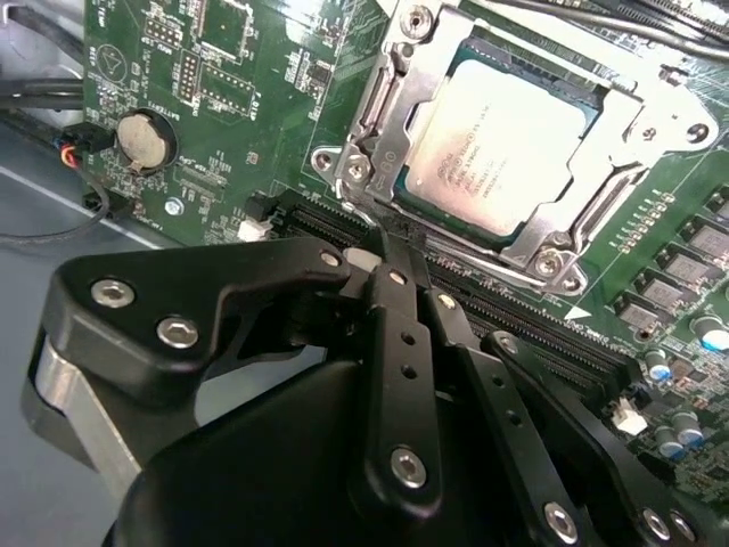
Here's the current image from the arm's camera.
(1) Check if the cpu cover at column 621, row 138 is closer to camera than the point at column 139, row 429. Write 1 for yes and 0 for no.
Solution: 0
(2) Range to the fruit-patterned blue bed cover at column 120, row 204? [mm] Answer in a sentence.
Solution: The camera can't see the fruit-patterned blue bed cover from here.
